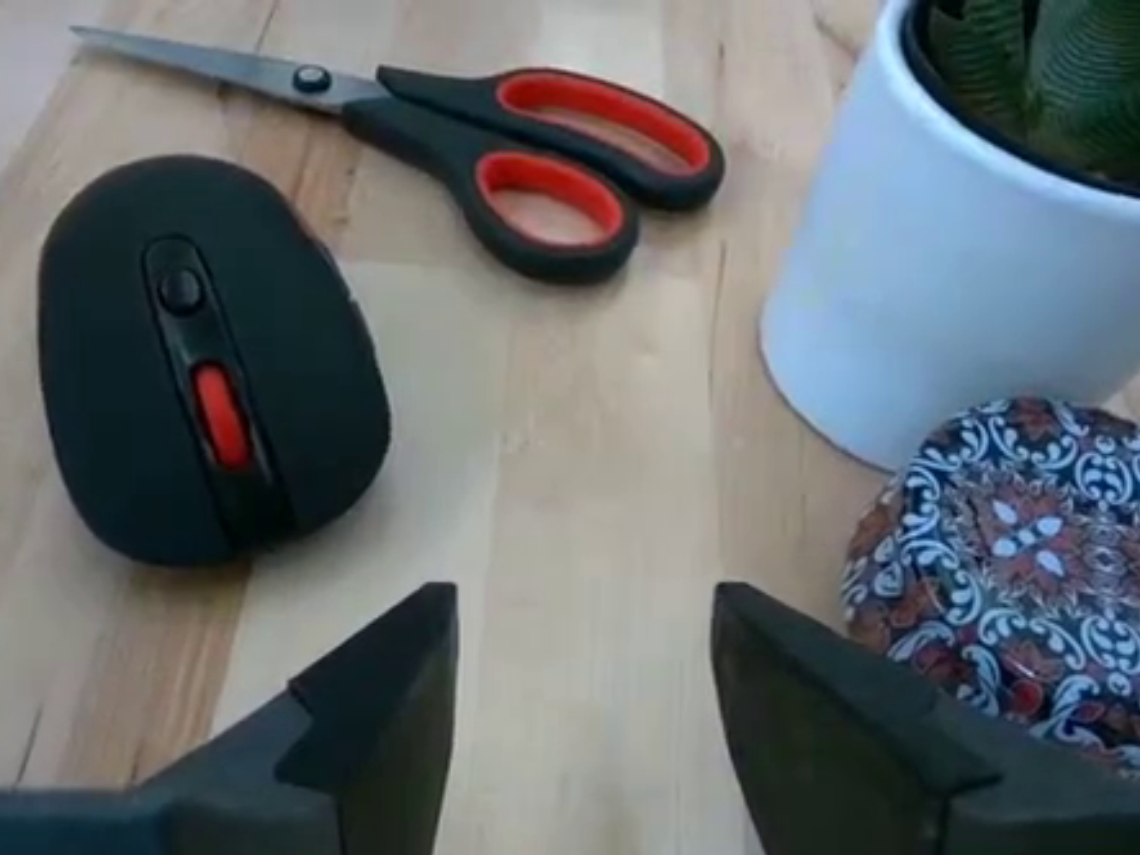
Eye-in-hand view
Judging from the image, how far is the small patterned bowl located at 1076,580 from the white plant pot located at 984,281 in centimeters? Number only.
5.0
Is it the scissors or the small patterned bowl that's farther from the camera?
scissors
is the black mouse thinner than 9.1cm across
Yes.
